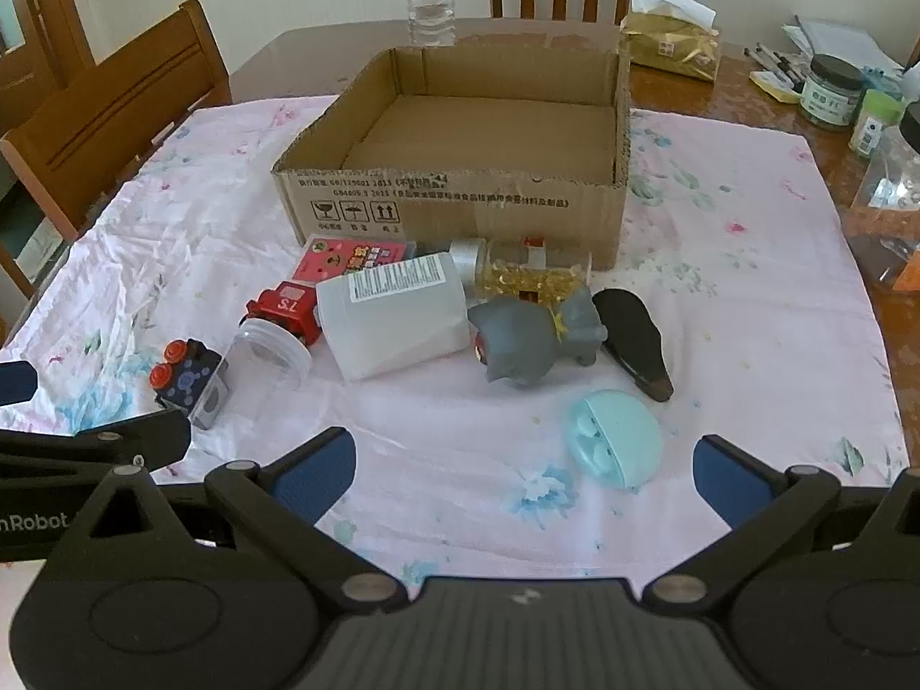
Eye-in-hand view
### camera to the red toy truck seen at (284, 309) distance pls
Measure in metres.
The red toy truck seen at (284, 309) sits about 0.321 metres away.

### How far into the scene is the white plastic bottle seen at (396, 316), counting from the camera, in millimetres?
I'd say 285 millimetres.

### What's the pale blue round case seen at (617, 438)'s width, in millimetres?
I'd put it at 58 millimetres.

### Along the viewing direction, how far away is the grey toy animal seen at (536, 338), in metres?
Close to 0.296 metres.

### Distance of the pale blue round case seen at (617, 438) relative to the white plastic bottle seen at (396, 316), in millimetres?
138 millimetres or so.

